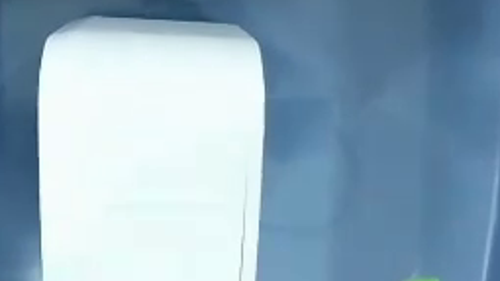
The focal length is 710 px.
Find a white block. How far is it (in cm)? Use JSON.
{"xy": [151, 272], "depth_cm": 15.5}
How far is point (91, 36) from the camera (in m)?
0.151
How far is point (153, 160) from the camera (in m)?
0.150
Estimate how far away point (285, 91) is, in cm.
23.1
